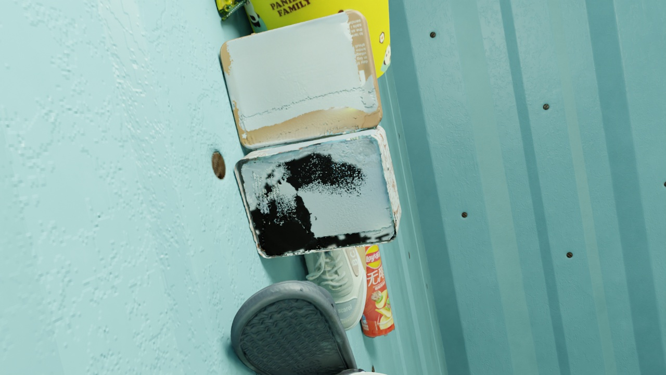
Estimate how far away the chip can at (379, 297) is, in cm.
98.9
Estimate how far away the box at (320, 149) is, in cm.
56.3
